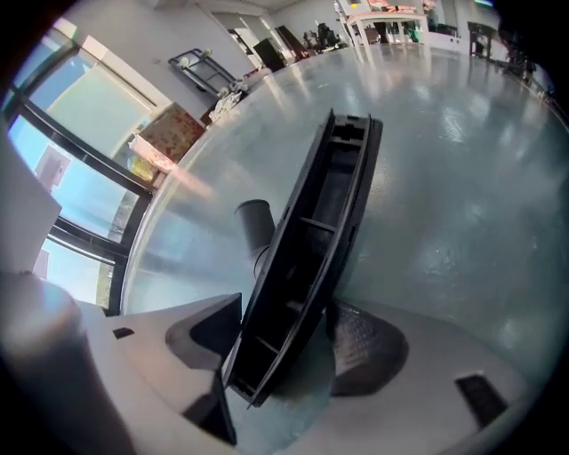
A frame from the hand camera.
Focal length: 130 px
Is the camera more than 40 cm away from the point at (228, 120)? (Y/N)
Y.
